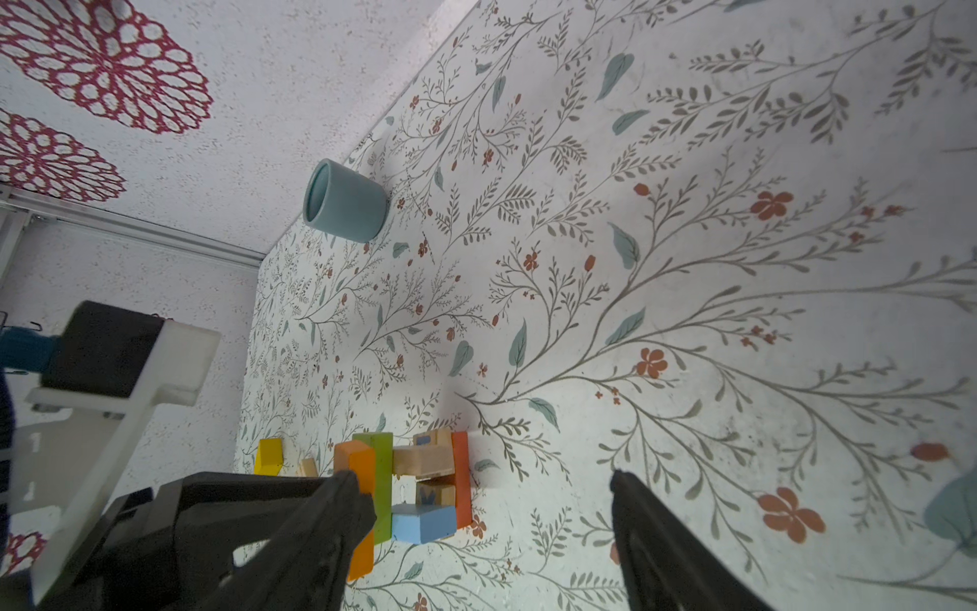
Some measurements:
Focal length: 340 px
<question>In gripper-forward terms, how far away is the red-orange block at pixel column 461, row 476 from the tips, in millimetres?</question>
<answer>107</answer>
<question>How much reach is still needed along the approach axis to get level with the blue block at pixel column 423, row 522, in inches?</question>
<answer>2.5</answer>
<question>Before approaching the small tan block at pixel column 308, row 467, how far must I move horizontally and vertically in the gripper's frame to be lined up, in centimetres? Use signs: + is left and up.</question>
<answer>21.7, -28.0</answer>
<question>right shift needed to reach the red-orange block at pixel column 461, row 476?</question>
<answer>No.</answer>
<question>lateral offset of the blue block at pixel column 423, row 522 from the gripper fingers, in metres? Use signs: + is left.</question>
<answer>0.035</answer>
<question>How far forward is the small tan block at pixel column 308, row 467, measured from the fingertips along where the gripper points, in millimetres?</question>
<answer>231</answer>
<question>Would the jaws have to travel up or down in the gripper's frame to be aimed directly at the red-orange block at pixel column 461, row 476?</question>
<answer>down</answer>
